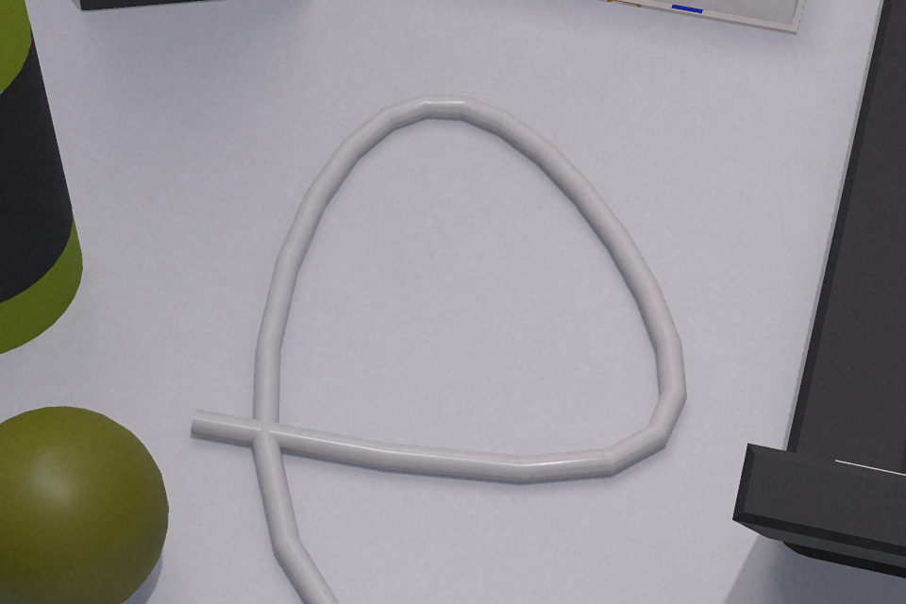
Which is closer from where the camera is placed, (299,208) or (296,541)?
(296,541)

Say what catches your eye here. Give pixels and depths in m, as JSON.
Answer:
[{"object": "ball", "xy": [76, 509], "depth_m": 0.373}]

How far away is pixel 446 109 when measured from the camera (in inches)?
18.95

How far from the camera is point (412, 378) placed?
17.19 inches

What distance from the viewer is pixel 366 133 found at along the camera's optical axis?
0.475 meters

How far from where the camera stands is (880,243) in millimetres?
442

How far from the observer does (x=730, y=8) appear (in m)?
0.503

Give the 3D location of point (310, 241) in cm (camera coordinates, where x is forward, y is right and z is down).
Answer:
(45.8, -3.1, -1.3)

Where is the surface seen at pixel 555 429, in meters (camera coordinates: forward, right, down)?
(0.428, 0.020, 0.026)

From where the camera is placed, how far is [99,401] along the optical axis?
43.4 centimetres

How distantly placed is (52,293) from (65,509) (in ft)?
0.264

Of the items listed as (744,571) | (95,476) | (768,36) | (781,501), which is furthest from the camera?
(768,36)

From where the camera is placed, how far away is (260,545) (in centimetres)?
41.1

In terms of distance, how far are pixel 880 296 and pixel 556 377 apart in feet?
0.222

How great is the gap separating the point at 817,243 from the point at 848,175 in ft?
0.052

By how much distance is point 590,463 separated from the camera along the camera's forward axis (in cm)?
41.6

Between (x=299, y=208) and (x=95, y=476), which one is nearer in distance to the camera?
(x=95, y=476)

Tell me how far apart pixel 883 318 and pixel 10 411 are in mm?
177
